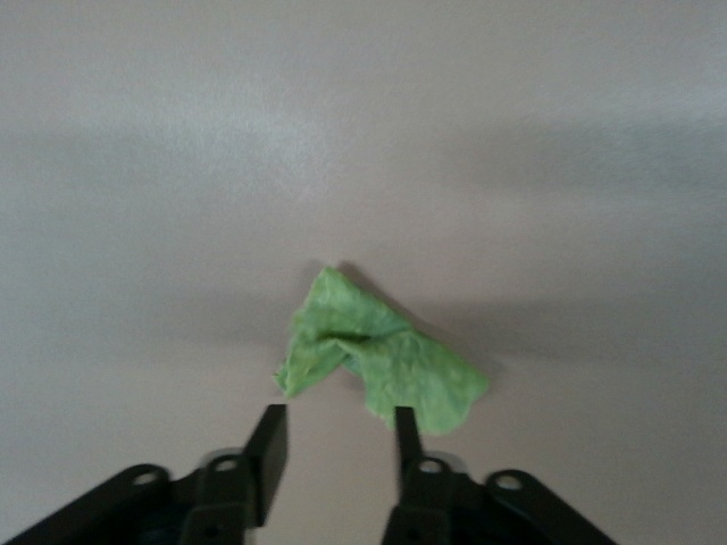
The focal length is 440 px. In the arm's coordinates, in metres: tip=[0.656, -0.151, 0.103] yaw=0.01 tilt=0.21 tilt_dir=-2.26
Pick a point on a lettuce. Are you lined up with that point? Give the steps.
Lettuce: pixel (375, 357)
Where the gripper would land: (368, 353)
Gap right in the image ≈ 0.004 m
Gap up in the image ≈ -0.002 m
Image right, in the arm's axes = (cos(yaw), sin(yaw)) = (cos(0.01), sin(0.01)) = (1.000, 0.010)
Image up, in the arm's axes = (-sin(yaw), cos(yaw)) = (-0.010, 1.000)
Move = gap right * image right + gap up * image up = 0.004 * (1.000, 0.010) + (-0.002) * (-0.010, 1.000) = (0.004, -0.002) m
Goal = tip + move = (0.656, -0.151) + (0.004, -0.002) = (0.660, -0.153) m
Length of the move = sqrt(0.004^2 + (-0.002)^2) = 0.004 m
Lined up (within 0.02 m)? 0.004 < 0.02, so yes
